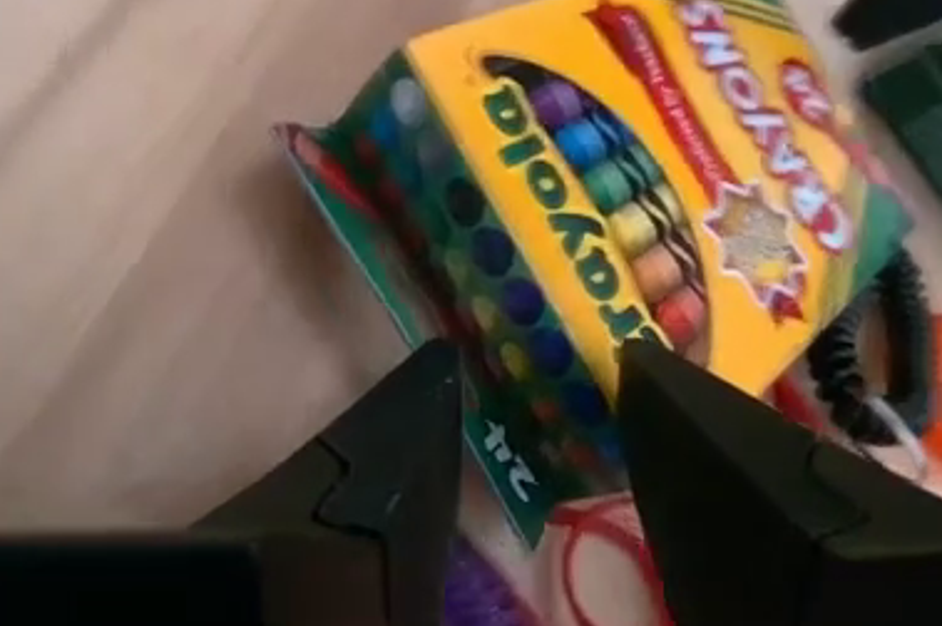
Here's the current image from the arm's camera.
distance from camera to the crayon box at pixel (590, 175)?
From where the picture was taken, the crayon box at pixel (590, 175) is about 4.6 inches away.

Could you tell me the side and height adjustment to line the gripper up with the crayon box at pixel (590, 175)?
To line the gripper up with the crayon box at pixel (590, 175), it should move 0.3 inches to the right and 1.0 inches up.

